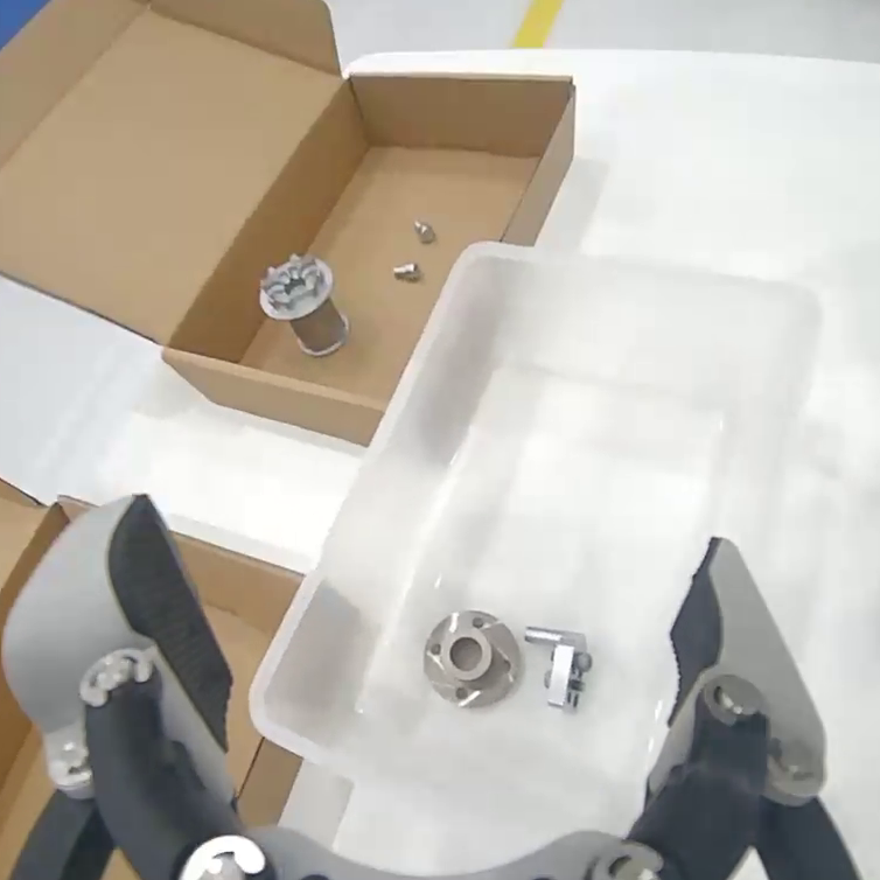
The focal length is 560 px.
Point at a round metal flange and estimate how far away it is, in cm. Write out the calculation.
Position in the image: (472, 656)
Endpoints: (433, 685), (512, 632)
Apparent size = sqrt((512 - 433)^2 + (685 - 632)^2) = 95 px
Actual size: about 5.4 cm
Distance from the camera = focal length * actual size / apparent size = 560 * 5.4 / 95 = 31.8 cm
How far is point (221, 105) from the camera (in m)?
0.453
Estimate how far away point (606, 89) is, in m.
0.487
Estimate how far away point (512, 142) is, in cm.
46.6
